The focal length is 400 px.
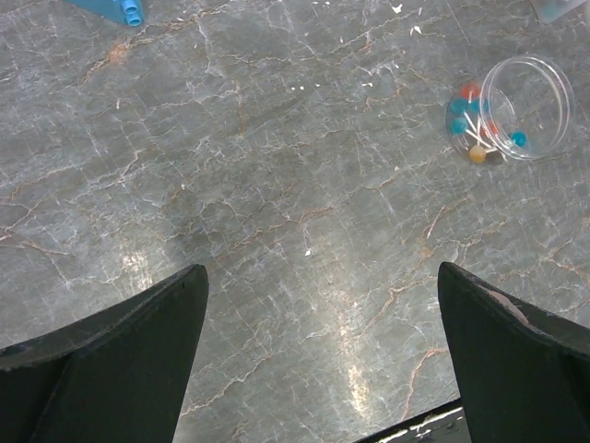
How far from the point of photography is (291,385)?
31.0cm

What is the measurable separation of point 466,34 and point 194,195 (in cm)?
28.7

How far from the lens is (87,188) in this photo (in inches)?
11.18

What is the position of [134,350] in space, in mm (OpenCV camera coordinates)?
(-37, 30, 95)

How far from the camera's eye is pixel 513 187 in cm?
36.4

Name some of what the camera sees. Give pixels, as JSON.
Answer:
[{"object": "small clear jar", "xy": [512, 120]}]

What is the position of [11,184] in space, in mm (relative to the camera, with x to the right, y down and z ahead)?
(-185, -24, 274)

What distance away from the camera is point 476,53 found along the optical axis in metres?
0.36

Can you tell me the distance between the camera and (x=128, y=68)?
11.52 inches

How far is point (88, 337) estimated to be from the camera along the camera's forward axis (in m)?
0.09

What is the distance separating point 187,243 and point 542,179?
335mm

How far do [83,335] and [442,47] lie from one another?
369 mm

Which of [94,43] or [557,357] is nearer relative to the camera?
[557,357]

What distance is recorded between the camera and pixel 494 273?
35.6cm

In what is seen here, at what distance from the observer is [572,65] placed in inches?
15.23

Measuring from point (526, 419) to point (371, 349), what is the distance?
0.26 meters

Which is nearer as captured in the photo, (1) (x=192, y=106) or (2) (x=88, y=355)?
(2) (x=88, y=355)

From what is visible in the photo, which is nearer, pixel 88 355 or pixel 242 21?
pixel 88 355
